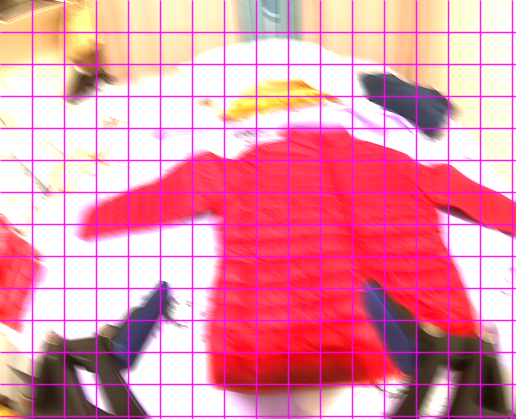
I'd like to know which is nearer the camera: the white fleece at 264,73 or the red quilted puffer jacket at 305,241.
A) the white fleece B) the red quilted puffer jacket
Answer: B
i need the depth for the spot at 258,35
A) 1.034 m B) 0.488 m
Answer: A
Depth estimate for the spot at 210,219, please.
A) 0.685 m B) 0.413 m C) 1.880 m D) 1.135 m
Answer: B
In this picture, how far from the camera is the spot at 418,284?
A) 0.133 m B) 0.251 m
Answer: B
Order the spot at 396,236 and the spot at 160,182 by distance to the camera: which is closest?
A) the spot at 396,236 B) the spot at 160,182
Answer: A
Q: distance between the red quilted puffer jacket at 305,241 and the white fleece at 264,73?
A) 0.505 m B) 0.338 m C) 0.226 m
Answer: A
